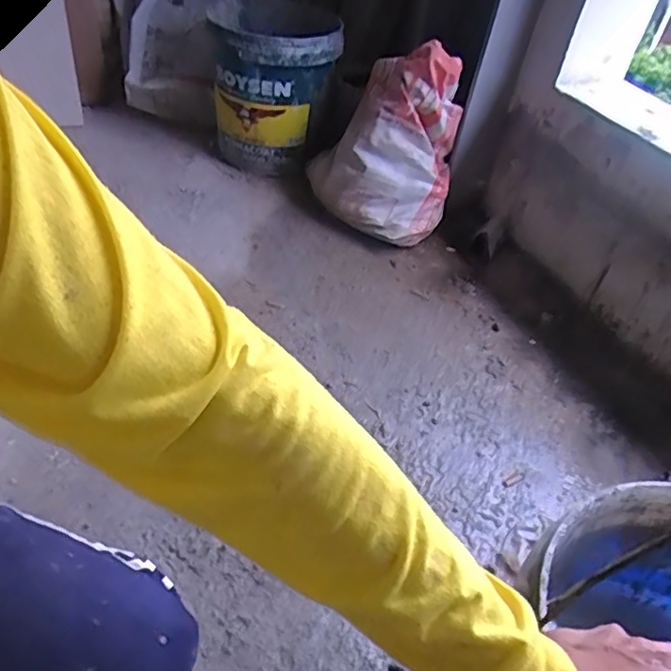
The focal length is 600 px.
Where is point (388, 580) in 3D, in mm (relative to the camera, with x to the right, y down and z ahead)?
(28, 128, 314)

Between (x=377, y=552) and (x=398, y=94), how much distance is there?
3.202 feet

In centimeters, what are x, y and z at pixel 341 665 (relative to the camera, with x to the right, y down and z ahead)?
(0.7, 36.6, 66.4)

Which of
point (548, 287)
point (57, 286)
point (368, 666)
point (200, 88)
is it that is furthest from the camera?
point (200, 88)

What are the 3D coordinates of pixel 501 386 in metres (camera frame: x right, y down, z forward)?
(0.282, 0.087, 1.014)

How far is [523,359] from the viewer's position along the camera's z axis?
3.543 feet

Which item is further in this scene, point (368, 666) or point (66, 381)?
point (368, 666)

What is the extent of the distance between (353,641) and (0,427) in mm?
554

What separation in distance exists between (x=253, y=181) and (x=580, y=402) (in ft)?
2.783

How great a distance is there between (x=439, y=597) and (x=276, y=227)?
1.039 metres

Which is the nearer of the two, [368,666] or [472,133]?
[368,666]

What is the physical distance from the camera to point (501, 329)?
1142 mm

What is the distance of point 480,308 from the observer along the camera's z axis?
1155mm

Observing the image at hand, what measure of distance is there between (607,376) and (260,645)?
806 millimetres

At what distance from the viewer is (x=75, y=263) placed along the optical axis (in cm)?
24.5

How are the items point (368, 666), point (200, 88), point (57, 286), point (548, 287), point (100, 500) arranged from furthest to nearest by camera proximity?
point (200, 88), point (548, 287), point (100, 500), point (368, 666), point (57, 286)

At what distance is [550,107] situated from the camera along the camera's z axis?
1.047 metres

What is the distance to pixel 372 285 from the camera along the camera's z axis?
1140 mm

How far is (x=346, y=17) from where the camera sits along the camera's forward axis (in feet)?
4.342

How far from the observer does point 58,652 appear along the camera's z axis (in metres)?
0.434

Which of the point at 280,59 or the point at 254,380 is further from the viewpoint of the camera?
the point at 280,59

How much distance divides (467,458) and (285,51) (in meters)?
0.844

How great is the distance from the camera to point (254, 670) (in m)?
0.651
